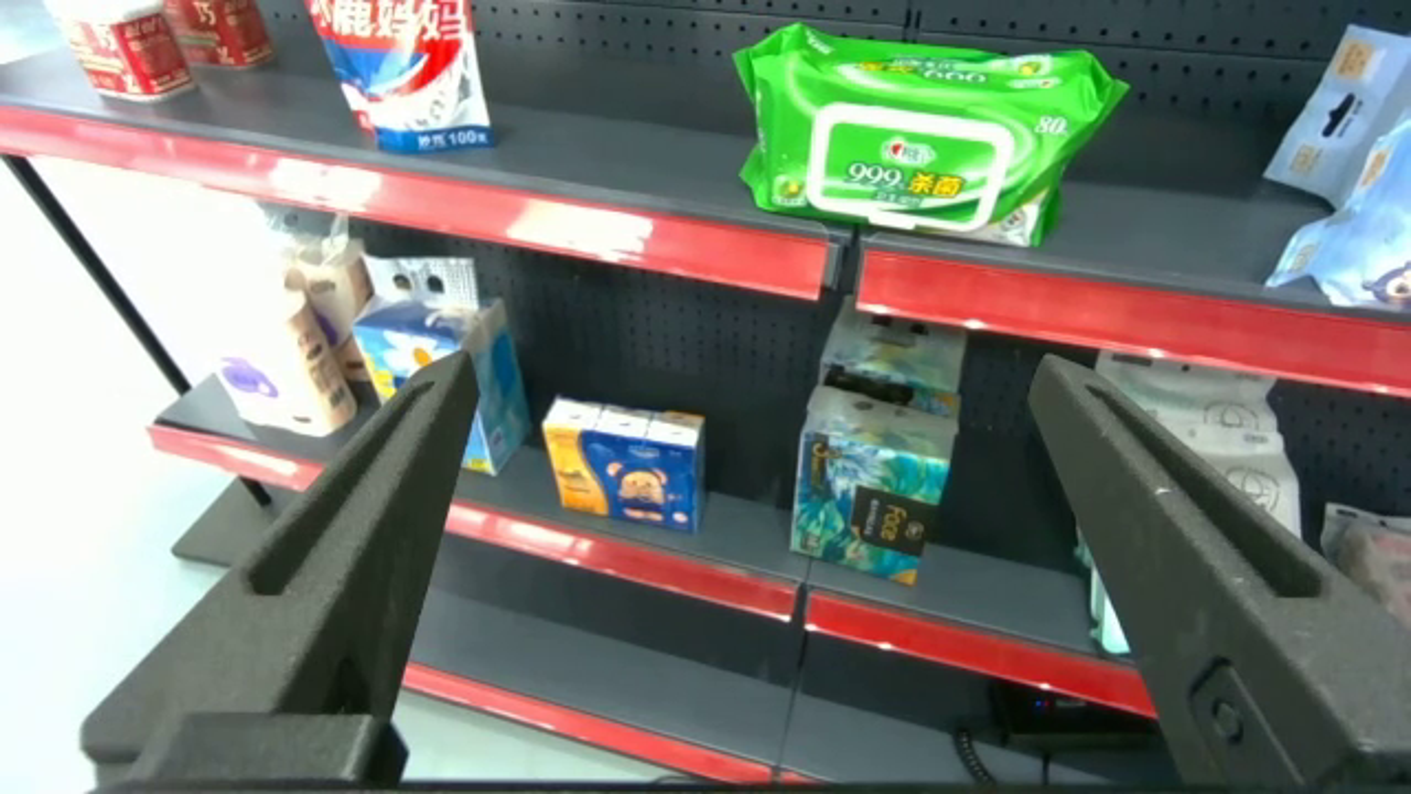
Looking at the picture, what's the actual width of the green packet @ (922, 135), in inches?
Approximately 4.3 in.

Camera distance of the green packet @ (922, 135), in inches?
It's 16.6 in away.

Whats the length of the green packet @ (922, 135)
[inches]
7.4 in or so.

